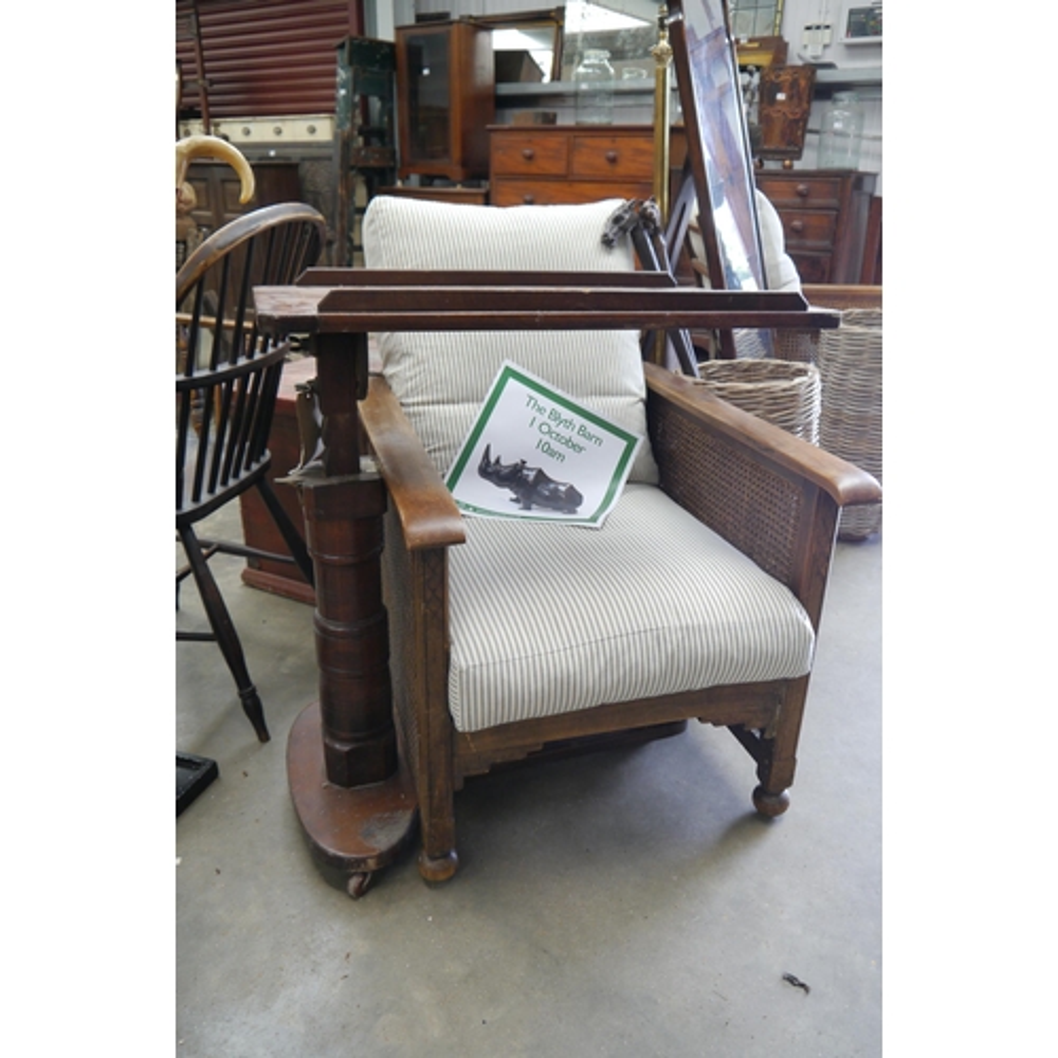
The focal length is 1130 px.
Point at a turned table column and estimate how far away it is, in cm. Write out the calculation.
Location: (348, 646)
Edges: (339, 337), (356, 896)
Apparent span = √((356 − 339)² + (896 − 337)²) = 559 px
Real span ≈ 86.3 cm
Distance from the camera = focal length × real span / apparent span = 1130 × 86.3 / 559 = 174.5 cm
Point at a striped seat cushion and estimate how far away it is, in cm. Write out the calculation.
Location: (610, 612)
Edges: (453, 625), (796, 604)
Apparent span = √((796 − 453)² + (625 − 604)²) = 344 px
Real span ≈ 50.9 cm
Distance from the camera = focal length × real span / apparent span = 1130 × 50.9 / 344 = 167.2 cm
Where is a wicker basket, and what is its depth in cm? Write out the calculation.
Location: (853, 405)
Edges: (851, 309), (860, 538)
Apparent span = √((860 − 851)² + (538 − 309)²) = 229 px
Real span ≈ 58.1 cm
Distance from the camera = focal length × real span / apparent span = 1130 × 58.1 / 229 = 286.7 cm
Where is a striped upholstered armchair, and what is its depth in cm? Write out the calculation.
Location: (604, 591)
Edges: (432, 204), (762, 813)
Apparent span = √((762 − 432)² + (813 − 204)²) = 693 px
Real span ≈ 106.1 cm
Distance from the camera = focal length × real span / apparent span = 1130 × 106.1 / 693 = 173.0 cm
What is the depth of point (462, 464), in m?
1.947
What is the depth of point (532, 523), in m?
1.871
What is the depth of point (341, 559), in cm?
167.6
